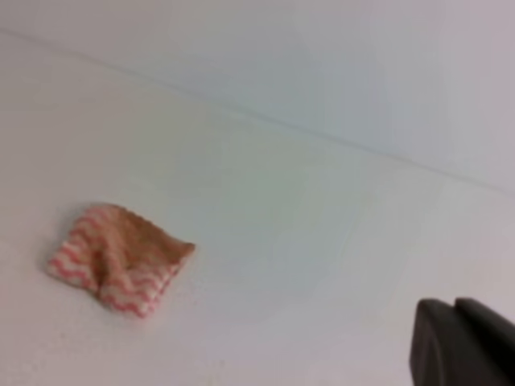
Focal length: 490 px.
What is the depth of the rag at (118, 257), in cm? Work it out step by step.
Actual span: about 10.3 cm
Edges: (70, 229), (168, 286)
Span in the image = sqrt((168 - 70)^2 + (286 - 229)^2) = 113 px
Distance = focal length * actual span / span in the image = 490 * 10.3 / 113 = 44.7 cm
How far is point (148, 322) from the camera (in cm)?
43.2
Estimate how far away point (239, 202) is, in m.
0.556
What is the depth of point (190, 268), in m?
0.481
